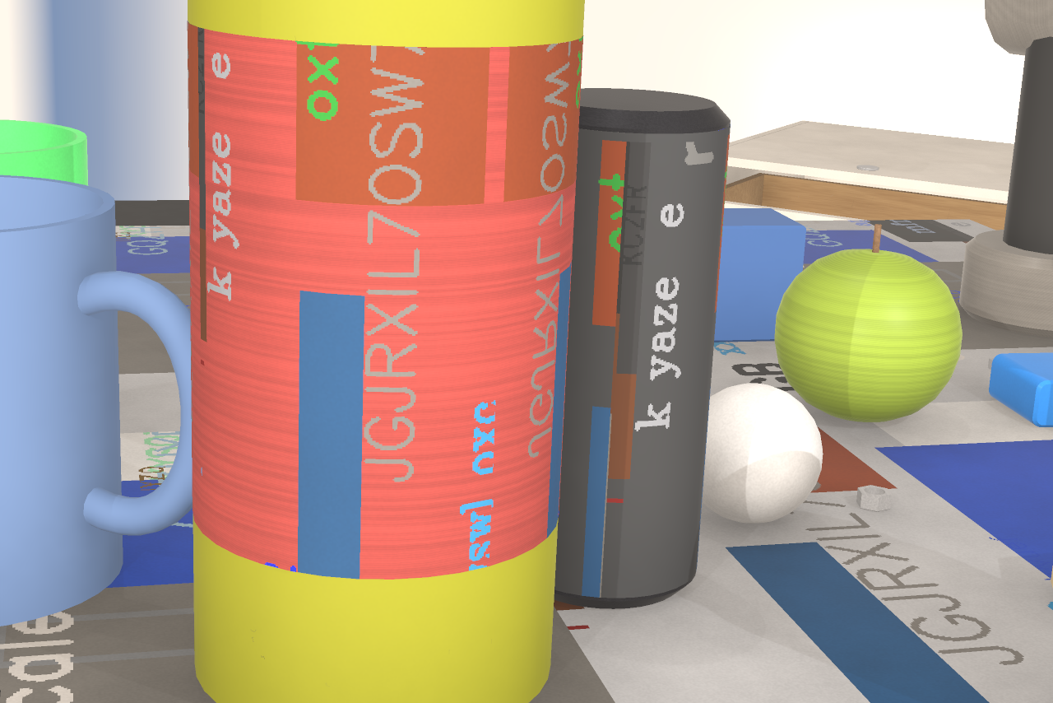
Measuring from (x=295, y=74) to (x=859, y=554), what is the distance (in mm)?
245

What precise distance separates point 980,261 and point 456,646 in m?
0.464

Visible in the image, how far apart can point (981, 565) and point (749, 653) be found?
0.101 metres

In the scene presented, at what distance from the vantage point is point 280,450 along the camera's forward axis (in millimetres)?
366

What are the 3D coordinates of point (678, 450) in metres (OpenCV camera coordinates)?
(0.040, 0.026, 0.447)

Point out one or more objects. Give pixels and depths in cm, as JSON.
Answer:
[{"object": "nut", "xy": [874, 498], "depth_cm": 53.7}, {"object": "ball", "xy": [759, 453], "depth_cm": 50.0}]

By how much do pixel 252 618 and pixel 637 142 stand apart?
0.148 metres

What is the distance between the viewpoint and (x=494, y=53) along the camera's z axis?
1.139ft

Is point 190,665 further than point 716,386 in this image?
No

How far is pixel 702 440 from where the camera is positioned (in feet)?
1.498

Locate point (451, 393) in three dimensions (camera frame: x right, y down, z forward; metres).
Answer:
(-0.016, 0.009, 0.363)

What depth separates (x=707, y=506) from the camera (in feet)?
1.701

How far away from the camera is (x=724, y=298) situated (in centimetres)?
72.2

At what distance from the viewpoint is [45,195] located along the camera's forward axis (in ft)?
1.552

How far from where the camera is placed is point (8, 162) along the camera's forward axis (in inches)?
20.42

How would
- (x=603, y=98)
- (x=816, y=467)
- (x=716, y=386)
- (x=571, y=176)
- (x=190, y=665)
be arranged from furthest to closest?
(x=716, y=386), (x=816, y=467), (x=603, y=98), (x=190, y=665), (x=571, y=176)

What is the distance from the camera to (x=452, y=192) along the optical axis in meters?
0.351

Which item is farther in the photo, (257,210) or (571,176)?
(571,176)
